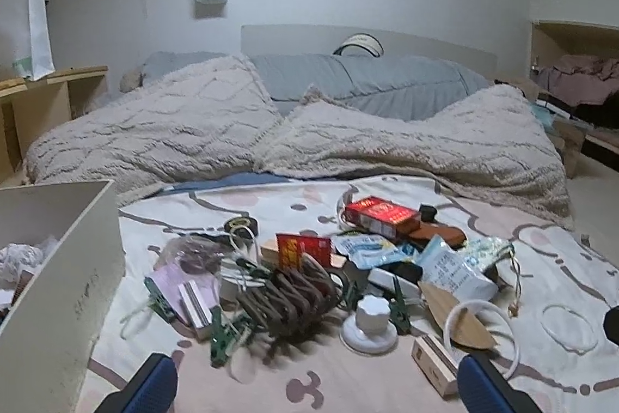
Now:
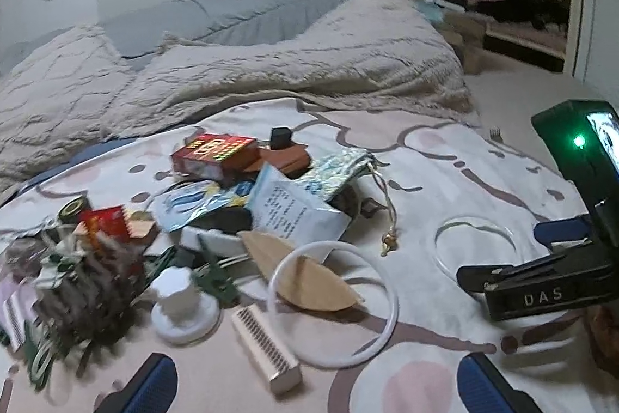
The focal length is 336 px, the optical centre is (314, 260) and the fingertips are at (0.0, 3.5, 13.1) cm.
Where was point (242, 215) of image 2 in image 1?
[416, 270]
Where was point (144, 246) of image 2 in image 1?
[335, 274]
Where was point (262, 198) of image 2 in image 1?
[432, 261]
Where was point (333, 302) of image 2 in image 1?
[479, 343]
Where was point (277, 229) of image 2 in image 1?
[444, 285]
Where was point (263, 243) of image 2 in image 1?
[437, 293]
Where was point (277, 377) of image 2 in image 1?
[452, 383]
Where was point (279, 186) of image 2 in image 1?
[448, 255]
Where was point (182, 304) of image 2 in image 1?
[380, 324]
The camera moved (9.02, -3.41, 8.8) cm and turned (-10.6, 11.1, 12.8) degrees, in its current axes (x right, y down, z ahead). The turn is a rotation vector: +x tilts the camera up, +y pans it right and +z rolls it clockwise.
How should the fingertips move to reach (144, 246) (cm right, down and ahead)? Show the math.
In image 1: (335, 274)
Lens distortion: too large to triangulate
Estimated depth ≈ 24.8 cm
Right of the camera ≈ -13.8 cm
Down from the camera ≈ -1.2 cm
From the fingertips = (right, down, depth) − fingertips = (-13.8, -1.2, 24.8) − (0.0, 3.5, 13.1) = (-13.8, -4.7, 11.7) cm
Is that point where the fingertips would close? no
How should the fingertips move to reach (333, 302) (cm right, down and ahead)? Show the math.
In image 1: (479, 343)
Lens distortion: too large to triangulate
Estimated depth ≈ 21.2 cm
Right of the camera = (x − centre x) × depth / focal length = (333 − 314) × 21.2 / 336 = 1.2 cm
Down from the camera = (y − centre y) × depth / focal length = (302 − 260) × 21.2 / 336 = 2.6 cm
From the fingertips = (right, down, depth) − fingertips = (1.2, 2.6, 21.2) − (0.0, 3.5, 13.1) = (1.2, -0.9, 8.1) cm
Is that point where the fingertips would close? no
